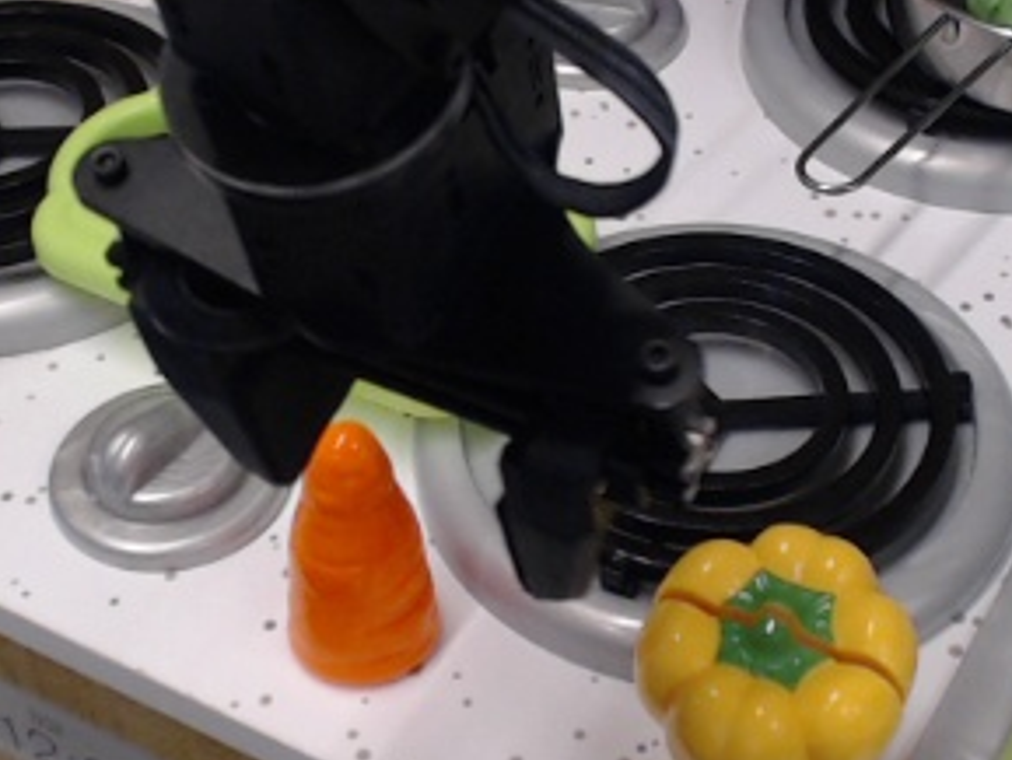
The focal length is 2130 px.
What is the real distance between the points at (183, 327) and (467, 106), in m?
0.068
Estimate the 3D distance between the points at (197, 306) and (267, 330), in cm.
1.2
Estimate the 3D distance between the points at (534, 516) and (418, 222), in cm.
5.6
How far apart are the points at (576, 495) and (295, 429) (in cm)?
7.8
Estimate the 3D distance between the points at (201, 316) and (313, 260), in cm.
4.4
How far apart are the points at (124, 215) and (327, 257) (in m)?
0.045
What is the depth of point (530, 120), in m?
0.301
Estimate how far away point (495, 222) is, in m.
0.302
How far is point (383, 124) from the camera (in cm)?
25.8
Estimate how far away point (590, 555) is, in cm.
32.1
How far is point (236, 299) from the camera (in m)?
0.324
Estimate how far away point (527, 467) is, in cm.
30.2
